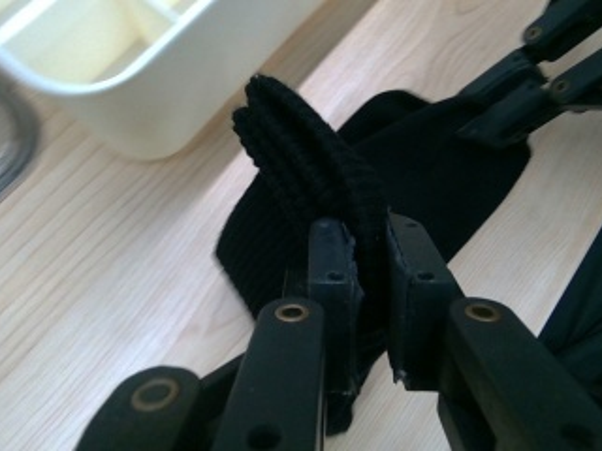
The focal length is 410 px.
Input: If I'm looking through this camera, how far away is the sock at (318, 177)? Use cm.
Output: 10.5 centimeters.
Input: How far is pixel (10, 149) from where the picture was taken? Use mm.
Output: 203 millimeters.
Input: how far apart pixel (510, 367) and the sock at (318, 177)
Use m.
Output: 0.063 meters.
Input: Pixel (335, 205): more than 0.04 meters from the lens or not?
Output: Yes.
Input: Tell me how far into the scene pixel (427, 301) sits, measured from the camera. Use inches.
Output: 3.0 inches.
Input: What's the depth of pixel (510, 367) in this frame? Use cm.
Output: 5.6 centimeters.
